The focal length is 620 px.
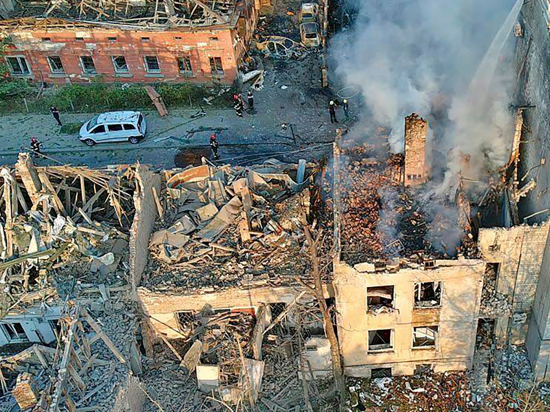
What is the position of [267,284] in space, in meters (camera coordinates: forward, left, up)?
(21.05, 0.27, -2.66)

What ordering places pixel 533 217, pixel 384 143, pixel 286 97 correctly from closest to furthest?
pixel 533 217, pixel 384 143, pixel 286 97

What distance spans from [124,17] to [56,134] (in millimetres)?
7737

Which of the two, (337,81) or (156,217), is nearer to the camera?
(156,217)

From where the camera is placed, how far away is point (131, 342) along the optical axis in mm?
21039

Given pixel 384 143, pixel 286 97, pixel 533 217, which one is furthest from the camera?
pixel 286 97

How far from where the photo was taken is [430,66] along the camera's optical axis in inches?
1337

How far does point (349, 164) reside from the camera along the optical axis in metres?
22.4

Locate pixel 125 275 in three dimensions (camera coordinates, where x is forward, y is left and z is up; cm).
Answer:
(2213, 530, -249)

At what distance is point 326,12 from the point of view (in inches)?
1533

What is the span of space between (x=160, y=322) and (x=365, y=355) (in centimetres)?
725

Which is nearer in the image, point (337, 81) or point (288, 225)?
point (288, 225)

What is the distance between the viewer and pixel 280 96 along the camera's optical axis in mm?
35250

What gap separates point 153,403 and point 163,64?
67.3ft

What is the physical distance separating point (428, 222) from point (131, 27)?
852 inches

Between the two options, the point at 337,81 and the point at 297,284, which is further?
the point at 337,81

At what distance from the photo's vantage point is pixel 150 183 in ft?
77.7

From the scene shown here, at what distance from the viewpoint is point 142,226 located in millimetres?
22429

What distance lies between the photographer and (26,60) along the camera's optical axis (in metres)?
36.2

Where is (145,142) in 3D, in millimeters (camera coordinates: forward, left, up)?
(33123, 6873, 3380)

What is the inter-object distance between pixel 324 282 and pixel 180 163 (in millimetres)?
13577

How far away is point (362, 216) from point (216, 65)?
59.2ft

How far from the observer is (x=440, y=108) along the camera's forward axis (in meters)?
26.9
